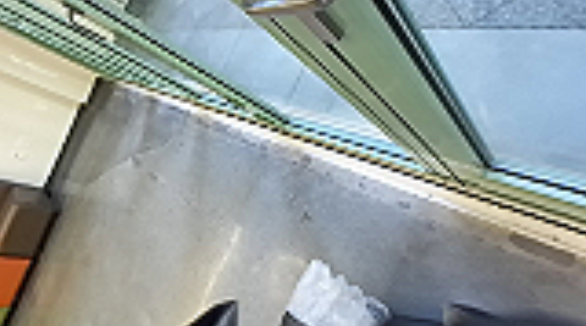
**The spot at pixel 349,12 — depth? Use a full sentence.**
Relative to the camera, the spot at pixel 349,12 sits at a depth of 38.3 centimeters.

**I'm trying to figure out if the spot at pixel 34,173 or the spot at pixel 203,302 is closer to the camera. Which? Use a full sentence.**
Depth-wise, of the spot at pixel 34,173 and the spot at pixel 203,302, the nearer is the spot at pixel 203,302.

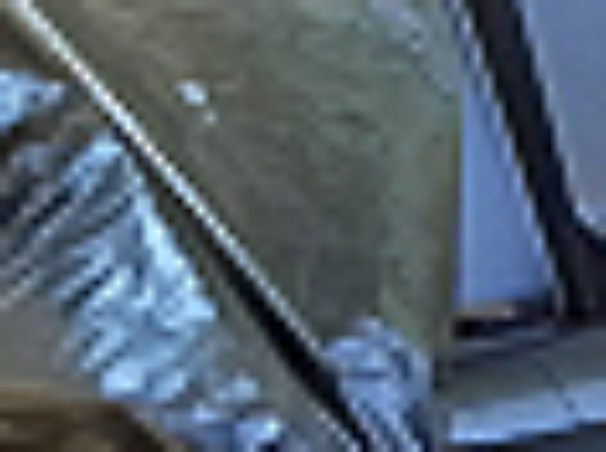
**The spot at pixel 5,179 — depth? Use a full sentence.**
Relative to the camera, the spot at pixel 5,179 sits at a depth of 13.5 centimeters.

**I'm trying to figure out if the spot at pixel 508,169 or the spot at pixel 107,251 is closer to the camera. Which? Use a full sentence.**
Depth-wise, of the spot at pixel 508,169 and the spot at pixel 107,251, the nearer is the spot at pixel 107,251.

